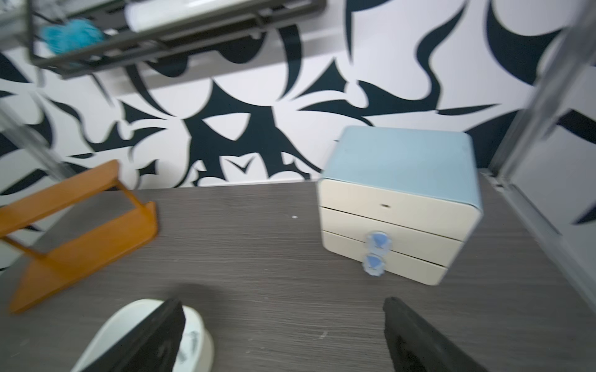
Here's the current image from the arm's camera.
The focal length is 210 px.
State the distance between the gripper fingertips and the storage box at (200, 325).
238 millimetres
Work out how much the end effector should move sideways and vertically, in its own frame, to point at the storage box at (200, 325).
118 millimetres left; 181 millimetres down
